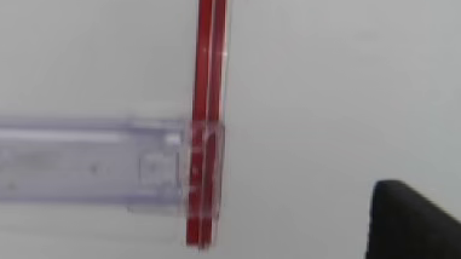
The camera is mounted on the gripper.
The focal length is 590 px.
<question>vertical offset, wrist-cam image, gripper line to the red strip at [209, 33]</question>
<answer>Up by 5 mm</answer>
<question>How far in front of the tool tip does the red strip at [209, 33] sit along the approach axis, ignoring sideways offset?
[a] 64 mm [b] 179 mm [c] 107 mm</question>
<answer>c</answer>
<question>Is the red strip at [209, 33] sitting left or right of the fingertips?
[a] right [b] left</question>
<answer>a</answer>
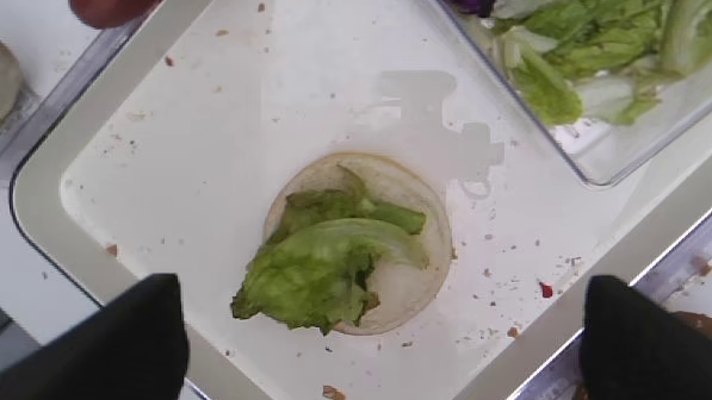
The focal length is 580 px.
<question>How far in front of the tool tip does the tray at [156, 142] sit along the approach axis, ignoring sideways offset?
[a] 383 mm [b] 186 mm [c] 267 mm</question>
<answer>b</answer>
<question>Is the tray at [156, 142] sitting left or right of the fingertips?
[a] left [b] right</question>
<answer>a</answer>
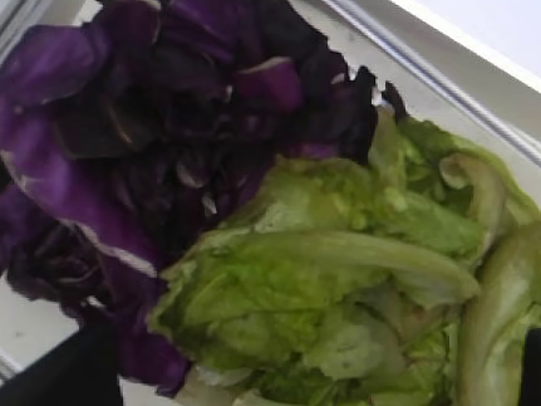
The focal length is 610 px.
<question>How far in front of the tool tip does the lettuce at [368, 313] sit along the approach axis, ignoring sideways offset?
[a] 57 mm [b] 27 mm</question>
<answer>a</answer>
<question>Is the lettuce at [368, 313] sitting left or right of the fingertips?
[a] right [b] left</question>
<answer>a</answer>
